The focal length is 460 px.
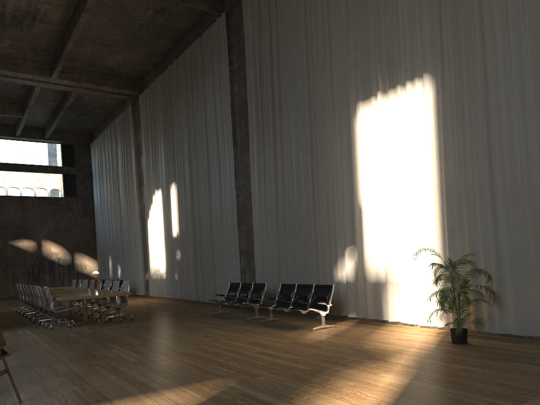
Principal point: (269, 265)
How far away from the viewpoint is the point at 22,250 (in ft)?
84.2

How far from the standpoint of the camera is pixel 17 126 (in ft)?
80.0

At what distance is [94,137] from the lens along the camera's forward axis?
27.0m

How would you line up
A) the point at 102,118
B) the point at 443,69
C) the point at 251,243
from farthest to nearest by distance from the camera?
the point at 102,118
the point at 251,243
the point at 443,69

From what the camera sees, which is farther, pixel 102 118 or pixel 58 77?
pixel 102 118

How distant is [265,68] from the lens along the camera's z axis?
39.2ft

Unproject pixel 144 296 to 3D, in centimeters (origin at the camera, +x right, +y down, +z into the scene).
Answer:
(-569, 140, 2104)

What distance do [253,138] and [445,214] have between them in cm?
649

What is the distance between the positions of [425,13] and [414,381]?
6376mm

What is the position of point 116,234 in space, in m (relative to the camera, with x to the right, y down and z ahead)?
(-7.81, -1.54, 23.55)

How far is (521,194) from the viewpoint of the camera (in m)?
6.74

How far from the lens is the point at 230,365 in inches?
245

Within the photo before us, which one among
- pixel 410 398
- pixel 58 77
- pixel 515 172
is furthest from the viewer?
pixel 58 77

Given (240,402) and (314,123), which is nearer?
(240,402)

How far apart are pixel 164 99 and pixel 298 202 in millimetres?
9269

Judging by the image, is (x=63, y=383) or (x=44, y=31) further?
(x=44, y=31)

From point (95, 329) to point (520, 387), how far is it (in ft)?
28.7

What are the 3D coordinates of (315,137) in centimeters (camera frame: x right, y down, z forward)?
(103, -286, 1043)

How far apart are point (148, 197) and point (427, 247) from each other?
46.5 feet

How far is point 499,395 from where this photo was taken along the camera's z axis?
4.36 m

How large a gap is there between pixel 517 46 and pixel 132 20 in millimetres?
12534

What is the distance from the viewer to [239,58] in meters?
13.3

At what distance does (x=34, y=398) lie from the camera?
5.08 metres
